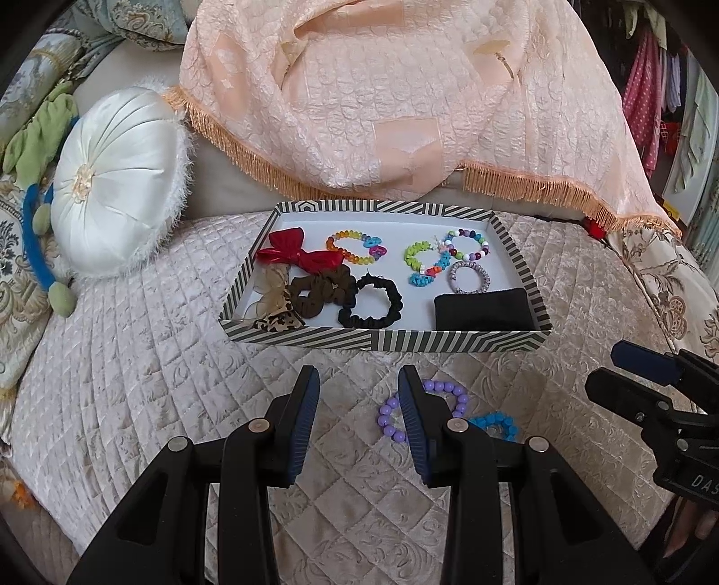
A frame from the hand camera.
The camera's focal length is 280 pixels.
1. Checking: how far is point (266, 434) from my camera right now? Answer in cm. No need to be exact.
7 centimeters
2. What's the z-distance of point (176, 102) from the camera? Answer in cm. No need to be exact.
30 centimeters
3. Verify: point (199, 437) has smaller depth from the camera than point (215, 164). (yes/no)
Yes
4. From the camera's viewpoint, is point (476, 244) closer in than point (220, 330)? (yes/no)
No
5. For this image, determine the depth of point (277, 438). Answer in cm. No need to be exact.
7 centimeters
